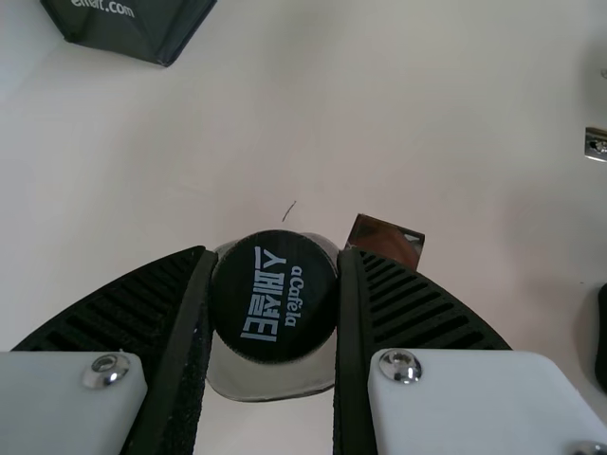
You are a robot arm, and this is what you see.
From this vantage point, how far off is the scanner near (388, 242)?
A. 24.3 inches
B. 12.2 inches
B
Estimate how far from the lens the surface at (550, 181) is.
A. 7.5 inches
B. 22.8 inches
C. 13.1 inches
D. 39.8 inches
C
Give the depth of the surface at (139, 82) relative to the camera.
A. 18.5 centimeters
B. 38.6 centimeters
B
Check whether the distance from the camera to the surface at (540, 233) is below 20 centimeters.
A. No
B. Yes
A
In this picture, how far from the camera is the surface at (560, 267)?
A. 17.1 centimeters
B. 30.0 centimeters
B
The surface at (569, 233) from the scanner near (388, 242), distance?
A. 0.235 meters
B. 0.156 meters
B
